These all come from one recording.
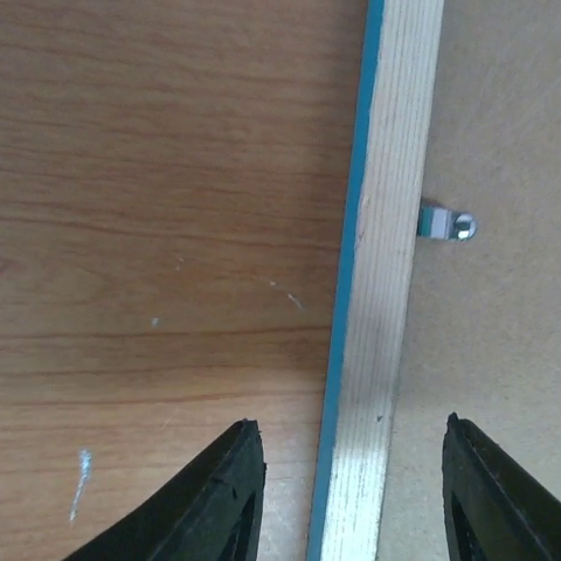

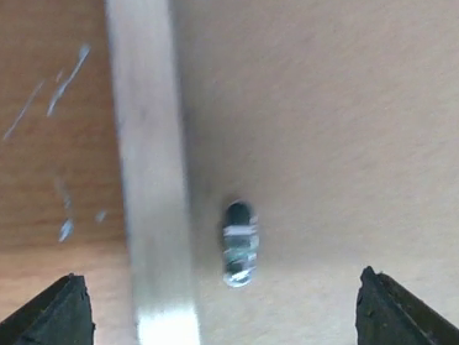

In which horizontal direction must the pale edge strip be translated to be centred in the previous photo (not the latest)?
left

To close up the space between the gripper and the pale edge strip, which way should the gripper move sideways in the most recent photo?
left

